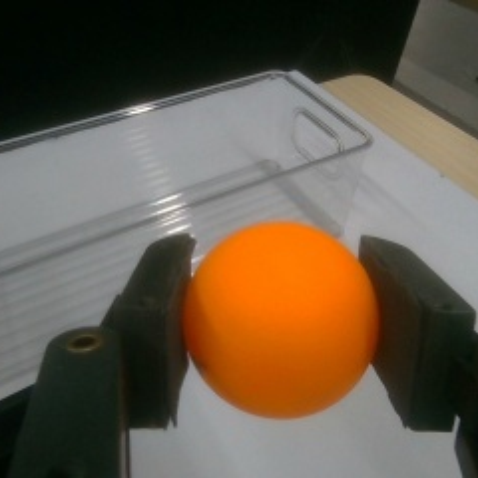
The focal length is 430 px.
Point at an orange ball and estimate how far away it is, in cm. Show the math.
Position in the image: (279, 313)
Endpoints: (280, 224), (280, 417)
Span in the image = 417 − 224 = 193 px
True span ≈ 3.6 cm
Distance from the camera = focal length × true span ÷ span in the image = 430 × 3.6 ÷ 193 = 8.0 cm
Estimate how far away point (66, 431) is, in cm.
5.0
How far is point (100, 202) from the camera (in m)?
0.290
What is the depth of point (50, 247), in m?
0.278
